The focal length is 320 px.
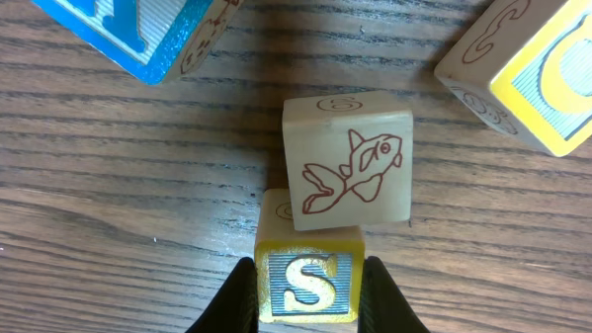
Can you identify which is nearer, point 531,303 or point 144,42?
point 144,42

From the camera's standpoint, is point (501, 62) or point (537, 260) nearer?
point (501, 62)

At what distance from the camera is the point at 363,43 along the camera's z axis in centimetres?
9.4

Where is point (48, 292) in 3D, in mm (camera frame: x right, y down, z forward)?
(-98, 50, 129)

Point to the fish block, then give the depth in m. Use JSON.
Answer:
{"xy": [347, 162], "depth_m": 0.076}

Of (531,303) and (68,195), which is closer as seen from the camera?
(68,195)

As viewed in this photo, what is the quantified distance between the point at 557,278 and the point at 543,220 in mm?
31

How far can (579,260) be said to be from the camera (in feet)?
0.411

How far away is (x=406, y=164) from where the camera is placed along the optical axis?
0.249 feet

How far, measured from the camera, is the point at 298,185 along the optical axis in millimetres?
78

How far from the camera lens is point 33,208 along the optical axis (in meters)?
0.115

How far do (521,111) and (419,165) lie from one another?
1.60 inches

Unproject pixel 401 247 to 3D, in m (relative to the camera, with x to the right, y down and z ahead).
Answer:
(0.040, 0.031, 0.122)

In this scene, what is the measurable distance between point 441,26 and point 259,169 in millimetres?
71

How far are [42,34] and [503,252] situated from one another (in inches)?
6.81

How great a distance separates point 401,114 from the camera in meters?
0.072

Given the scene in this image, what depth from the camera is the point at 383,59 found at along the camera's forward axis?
0.096 meters

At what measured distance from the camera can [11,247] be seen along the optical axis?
121 millimetres
